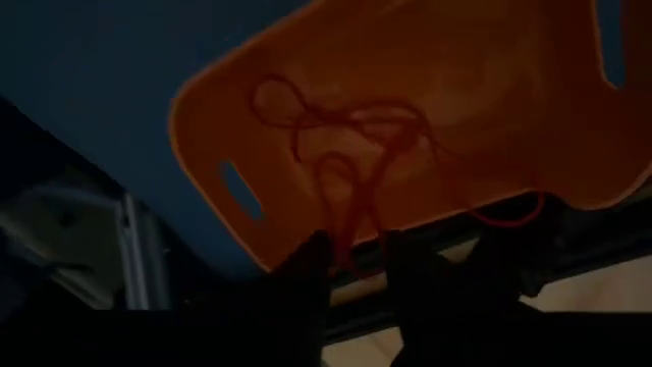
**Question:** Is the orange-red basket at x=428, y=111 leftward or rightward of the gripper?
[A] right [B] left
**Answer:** [A] right

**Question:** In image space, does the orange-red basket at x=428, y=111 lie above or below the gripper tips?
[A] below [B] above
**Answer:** [B] above

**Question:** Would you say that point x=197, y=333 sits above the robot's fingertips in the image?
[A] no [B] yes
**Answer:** [A] no

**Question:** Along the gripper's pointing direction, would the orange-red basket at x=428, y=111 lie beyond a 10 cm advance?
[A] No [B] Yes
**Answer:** [A] No

